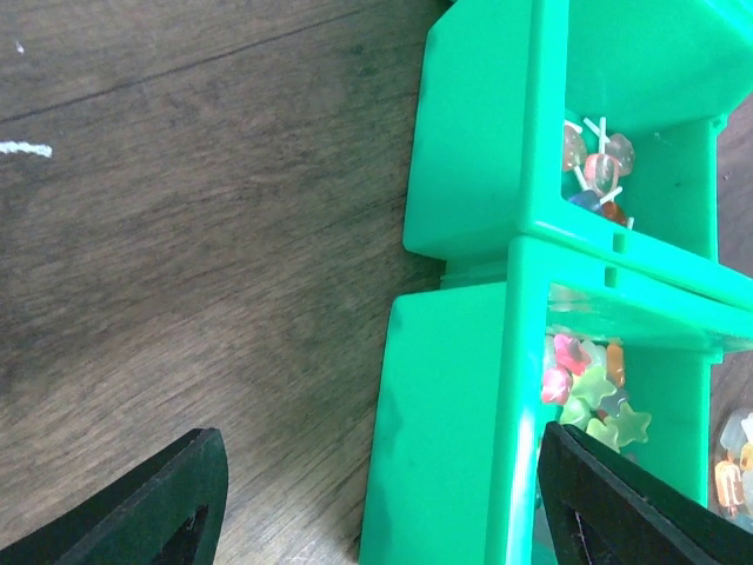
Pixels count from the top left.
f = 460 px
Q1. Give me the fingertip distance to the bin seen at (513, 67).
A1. ~11.2 centimeters

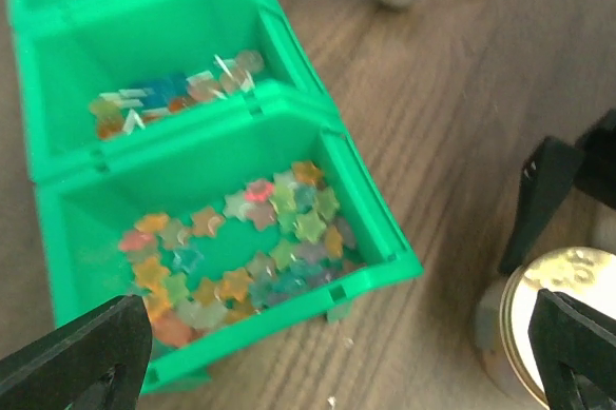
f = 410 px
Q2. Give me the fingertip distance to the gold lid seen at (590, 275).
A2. ~17.0 centimeters

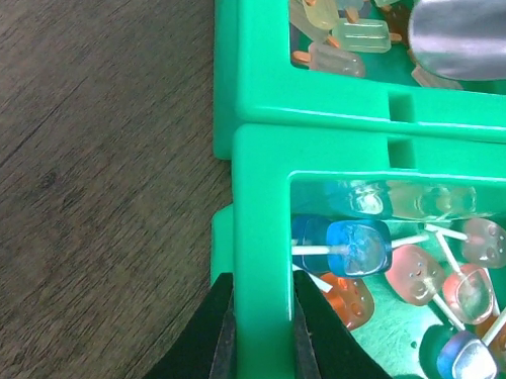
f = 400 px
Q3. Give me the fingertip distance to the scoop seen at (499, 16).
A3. ~14.9 centimeters

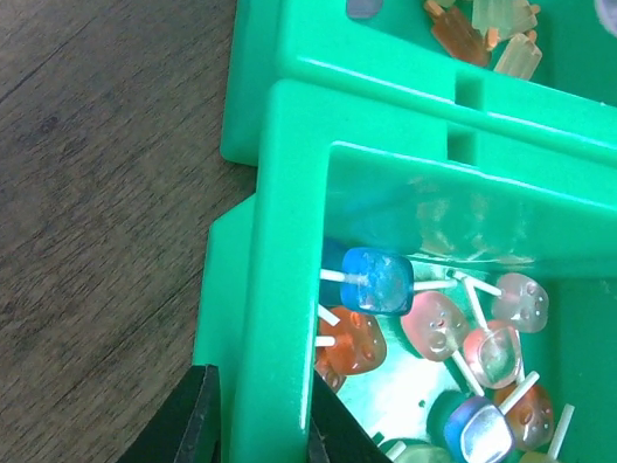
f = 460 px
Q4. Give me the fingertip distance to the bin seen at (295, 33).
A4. ~6.9 centimeters

